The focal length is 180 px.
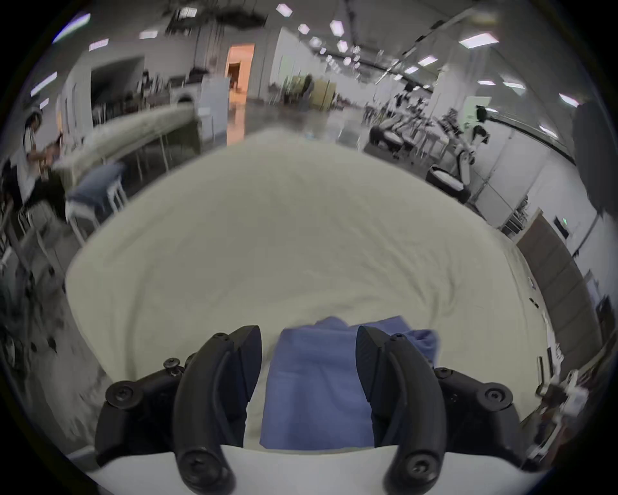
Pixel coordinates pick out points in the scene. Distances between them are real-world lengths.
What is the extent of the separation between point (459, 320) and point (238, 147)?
97.8 centimetres

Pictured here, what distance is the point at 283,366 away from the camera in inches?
7.76

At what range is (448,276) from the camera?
370mm

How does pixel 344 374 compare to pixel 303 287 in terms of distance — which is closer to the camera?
pixel 344 374

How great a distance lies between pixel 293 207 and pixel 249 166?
0.907ft

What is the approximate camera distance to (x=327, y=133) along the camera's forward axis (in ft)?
11.372

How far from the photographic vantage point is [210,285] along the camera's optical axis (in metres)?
0.261

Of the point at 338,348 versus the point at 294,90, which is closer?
the point at 338,348

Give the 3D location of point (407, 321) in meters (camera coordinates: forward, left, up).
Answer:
(0.273, -0.171, -0.127)

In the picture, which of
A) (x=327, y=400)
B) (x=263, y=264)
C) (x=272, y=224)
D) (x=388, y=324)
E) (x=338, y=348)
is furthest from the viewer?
(x=272, y=224)

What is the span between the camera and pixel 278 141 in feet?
2.680

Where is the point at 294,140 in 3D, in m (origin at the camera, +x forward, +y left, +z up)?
(0.875, 0.081, 0.583)

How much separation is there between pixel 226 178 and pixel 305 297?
1.400 ft

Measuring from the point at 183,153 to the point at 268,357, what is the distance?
1974 mm

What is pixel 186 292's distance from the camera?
0.794 feet

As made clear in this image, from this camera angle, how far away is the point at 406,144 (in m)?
3.753

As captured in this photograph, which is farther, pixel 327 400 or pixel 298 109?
pixel 298 109

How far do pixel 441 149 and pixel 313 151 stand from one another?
16.142 feet

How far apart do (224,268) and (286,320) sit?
13.4 centimetres

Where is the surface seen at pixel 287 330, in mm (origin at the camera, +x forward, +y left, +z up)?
(231, 29, -110)

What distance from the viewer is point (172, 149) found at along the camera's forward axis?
1220 millimetres

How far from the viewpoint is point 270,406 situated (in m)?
0.161

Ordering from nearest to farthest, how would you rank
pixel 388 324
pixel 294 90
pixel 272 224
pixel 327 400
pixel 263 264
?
pixel 327 400
pixel 388 324
pixel 263 264
pixel 272 224
pixel 294 90
